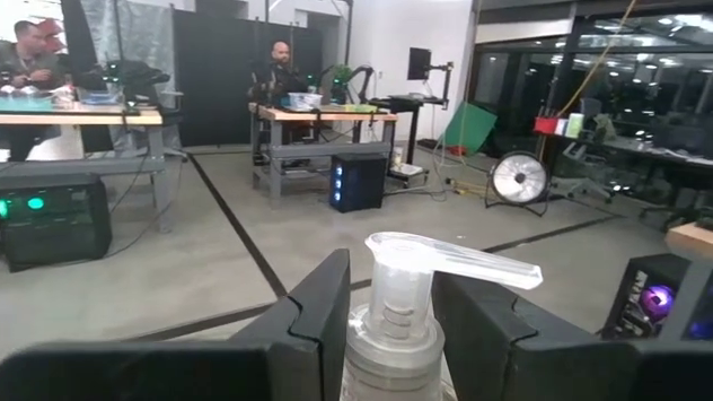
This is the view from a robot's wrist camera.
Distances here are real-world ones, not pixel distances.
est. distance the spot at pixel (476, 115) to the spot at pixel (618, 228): 2655 mm
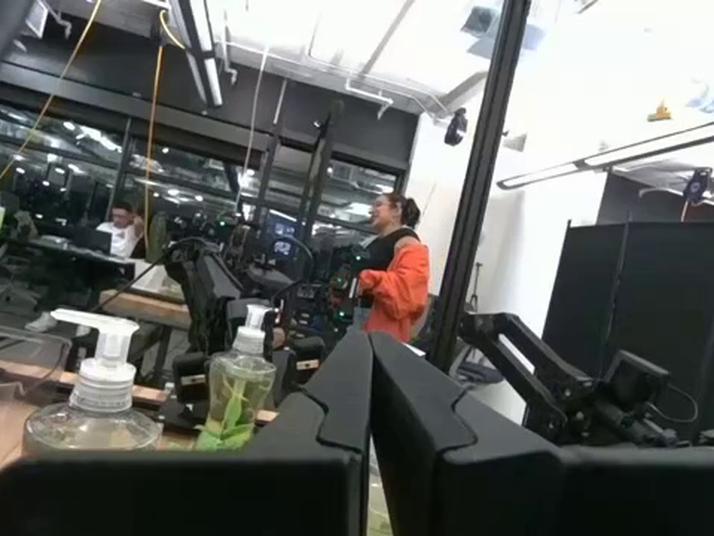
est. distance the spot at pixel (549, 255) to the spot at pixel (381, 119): 2069 mm
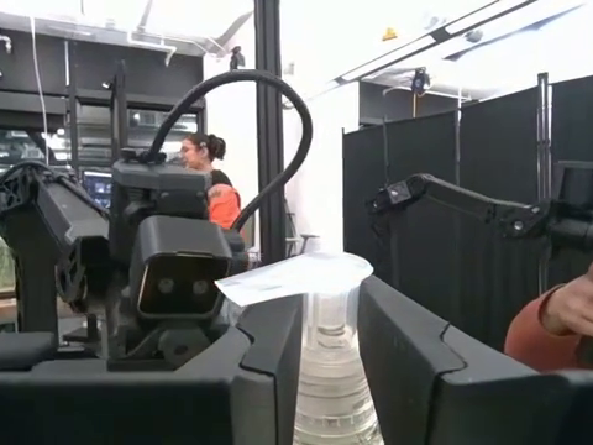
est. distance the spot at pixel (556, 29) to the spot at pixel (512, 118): 1997 mm
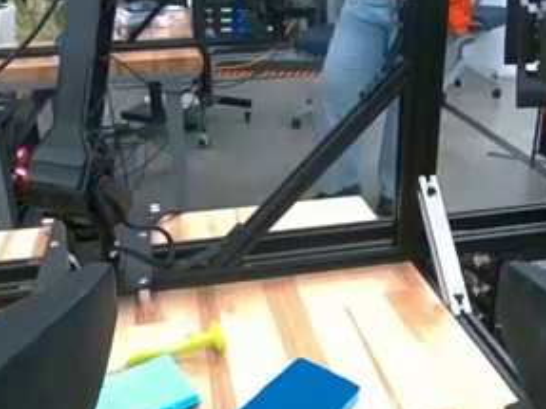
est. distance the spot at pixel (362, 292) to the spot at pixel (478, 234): 172 mm
